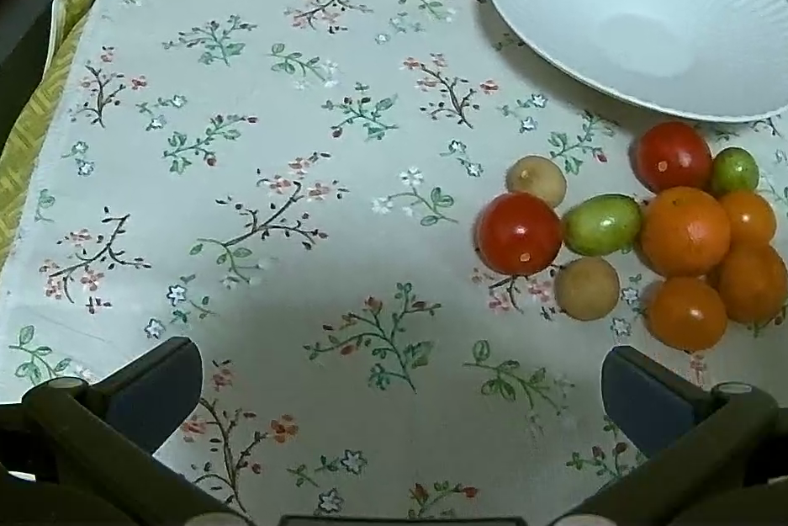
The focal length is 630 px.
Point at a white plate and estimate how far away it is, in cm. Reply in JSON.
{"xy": [656, 20], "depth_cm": 39.0}
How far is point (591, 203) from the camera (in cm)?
27.4
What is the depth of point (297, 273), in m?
0.27
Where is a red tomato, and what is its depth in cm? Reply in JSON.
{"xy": [515, 229], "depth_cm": 26.0}
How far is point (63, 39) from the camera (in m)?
0.35
